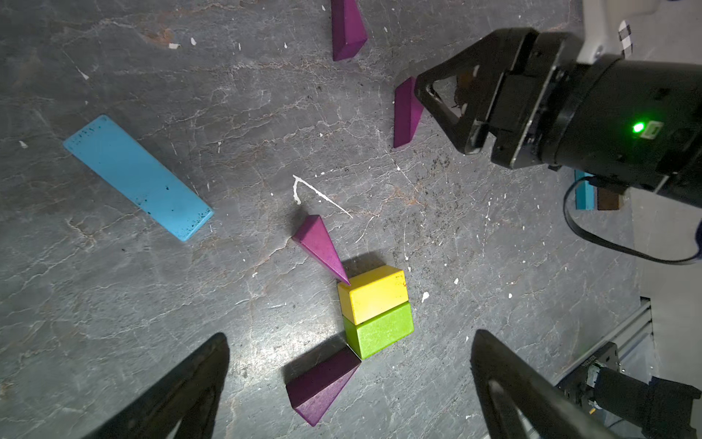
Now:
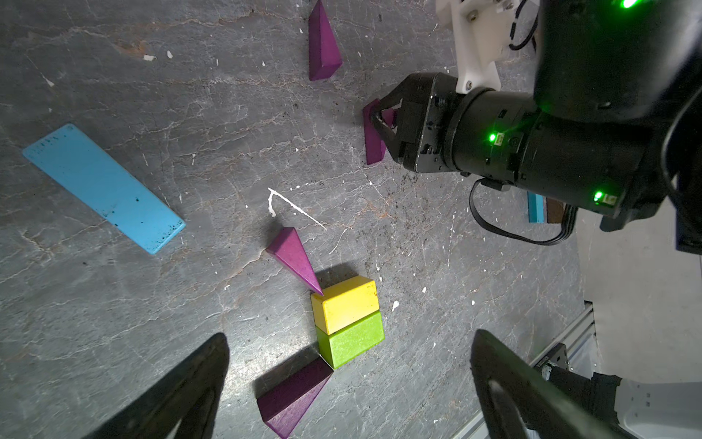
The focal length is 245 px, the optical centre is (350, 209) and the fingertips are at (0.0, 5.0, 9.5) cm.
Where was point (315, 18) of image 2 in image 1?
out of view
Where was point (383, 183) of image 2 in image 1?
[412, 168]
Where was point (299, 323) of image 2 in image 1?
[326, 312]
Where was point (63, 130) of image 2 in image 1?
[98, 122]
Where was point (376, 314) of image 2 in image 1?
[405, 305]
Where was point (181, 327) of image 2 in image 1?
[212, 312]
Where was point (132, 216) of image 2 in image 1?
[164, 204]
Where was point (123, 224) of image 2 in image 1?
[156, 212]
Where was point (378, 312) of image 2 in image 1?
[407, 304]
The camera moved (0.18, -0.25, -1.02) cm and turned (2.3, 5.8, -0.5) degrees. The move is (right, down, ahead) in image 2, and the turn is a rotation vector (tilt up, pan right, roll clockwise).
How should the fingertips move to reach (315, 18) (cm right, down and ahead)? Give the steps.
In image 1: out of view, so can't triangulate
Depth by eye ~ 23.9 cm
Right of the camera ~ -3.4 cm
Down from the camera ~ -17.5 cm
From the fingertips = (right, down, depth) - fingertips = (-3.4, -17.5, 23.9) - (0.0, 5.0, 9.5) = (-3.4, -22.5, 14.4) cm
Between the fingers? no
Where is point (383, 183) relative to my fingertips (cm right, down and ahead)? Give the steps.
In image 1: (412, 168)
Lens distortion: small
Corrected for the turn = (412, 168) rotated by (-2.3, -5.8, 0.5) degrees = (386, 179)
Shift in y = 179 - 183 = -4 px, too small to triangulate
Depth by eye ~ 29.7 cm
Right of the camera ~ 4.1 cm
Down from the camera ~ -3.0 cm
From the fingertips = (right, down, depth) - fingertips = (4.1, -3.0, 29.7) - (0.0, 5.0, 9.5) = (4.1, -8.0, 20.2) cm
Between the fingers? no
